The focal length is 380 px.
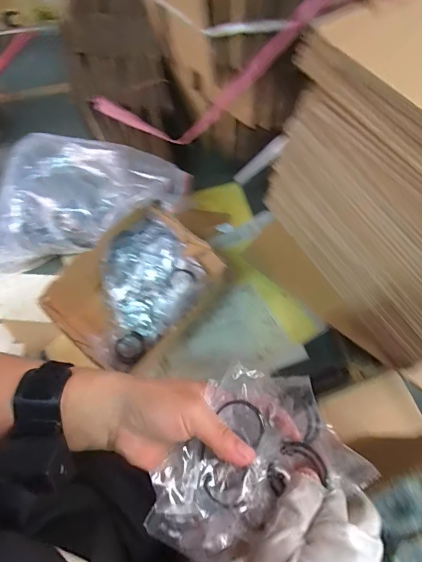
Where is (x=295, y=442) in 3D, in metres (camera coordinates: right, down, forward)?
(0.062, 0.119, 0.277)

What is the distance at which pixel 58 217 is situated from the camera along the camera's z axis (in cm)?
53.0

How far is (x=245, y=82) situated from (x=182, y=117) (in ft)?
0.524

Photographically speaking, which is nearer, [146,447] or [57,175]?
[146,447]

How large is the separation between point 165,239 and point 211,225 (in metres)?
0.101

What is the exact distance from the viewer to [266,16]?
0.373 metres

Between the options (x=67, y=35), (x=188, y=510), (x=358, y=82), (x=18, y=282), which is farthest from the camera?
(x=67, y=35)

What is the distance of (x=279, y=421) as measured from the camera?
286 millimetres

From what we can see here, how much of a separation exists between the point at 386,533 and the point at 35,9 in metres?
1.509

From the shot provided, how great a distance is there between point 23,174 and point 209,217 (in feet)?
0.910

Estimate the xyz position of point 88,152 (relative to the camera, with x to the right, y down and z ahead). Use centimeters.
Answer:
(-16.6, -17.5, 51.2)

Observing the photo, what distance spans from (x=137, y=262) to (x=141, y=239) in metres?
0.035

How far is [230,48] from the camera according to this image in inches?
15.82

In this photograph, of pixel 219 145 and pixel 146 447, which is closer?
pixel 146 447

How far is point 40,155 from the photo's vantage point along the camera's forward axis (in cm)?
53.3

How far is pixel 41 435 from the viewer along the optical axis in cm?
28.5

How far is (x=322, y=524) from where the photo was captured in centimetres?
24.9

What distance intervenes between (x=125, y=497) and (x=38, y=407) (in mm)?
294

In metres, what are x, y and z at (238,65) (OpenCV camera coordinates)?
(0.031, -0.245, 0.421)

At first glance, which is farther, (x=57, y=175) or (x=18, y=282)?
(x=18, y=282)

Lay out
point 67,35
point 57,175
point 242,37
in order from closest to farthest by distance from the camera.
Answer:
point 242,37 < point 57,175 < point 67,35

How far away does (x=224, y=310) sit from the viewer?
1.851 feet

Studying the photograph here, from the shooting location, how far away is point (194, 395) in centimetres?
28.8
